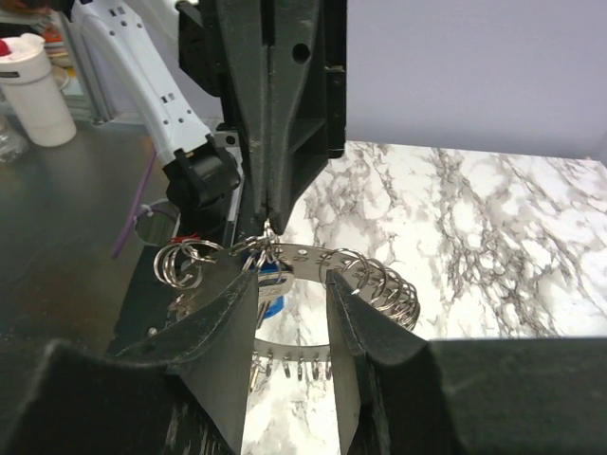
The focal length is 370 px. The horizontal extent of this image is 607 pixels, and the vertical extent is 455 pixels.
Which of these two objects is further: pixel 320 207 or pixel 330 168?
pixel 330 168

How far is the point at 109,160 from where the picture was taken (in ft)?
2.159

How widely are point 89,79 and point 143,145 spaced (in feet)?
0.502

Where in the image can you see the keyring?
[375,280]

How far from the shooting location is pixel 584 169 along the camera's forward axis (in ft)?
2.513

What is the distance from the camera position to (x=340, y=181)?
67.6 cm

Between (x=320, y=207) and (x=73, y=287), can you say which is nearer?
(x=73, y=287)

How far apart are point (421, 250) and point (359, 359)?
549 mm

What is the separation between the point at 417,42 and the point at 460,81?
12.2cm

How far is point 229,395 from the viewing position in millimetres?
93

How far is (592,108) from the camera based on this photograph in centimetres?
74.5

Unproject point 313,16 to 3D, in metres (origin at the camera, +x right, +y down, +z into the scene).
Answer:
(0.003, -0.094, 0.163)

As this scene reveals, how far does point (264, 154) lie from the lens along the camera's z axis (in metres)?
0.161

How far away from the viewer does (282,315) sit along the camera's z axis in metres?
0.493

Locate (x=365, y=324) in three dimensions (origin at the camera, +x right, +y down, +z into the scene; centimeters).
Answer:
(1.4, 2.3, 8.9)

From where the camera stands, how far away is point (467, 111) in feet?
2.458

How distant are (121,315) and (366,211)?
1.304 feet
